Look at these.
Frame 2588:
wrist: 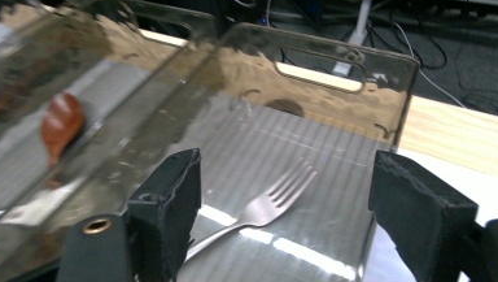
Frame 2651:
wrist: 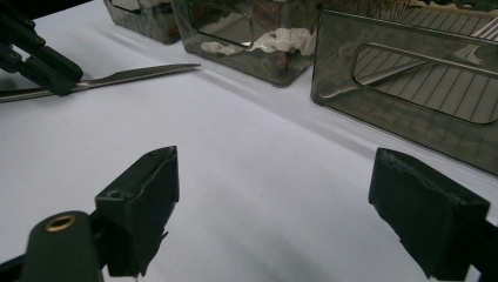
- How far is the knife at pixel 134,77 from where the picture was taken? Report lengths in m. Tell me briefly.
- Looks like 0.270 m.
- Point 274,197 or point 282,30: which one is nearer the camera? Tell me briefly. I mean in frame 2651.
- The closer one is point 274,197.
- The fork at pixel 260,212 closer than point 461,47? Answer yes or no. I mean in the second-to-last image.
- yes
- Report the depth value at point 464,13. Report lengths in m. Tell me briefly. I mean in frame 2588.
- It's roughly 1.450 m from the lens.
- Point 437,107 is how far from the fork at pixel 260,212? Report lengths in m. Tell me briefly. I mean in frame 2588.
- Approximately 0.206 m.
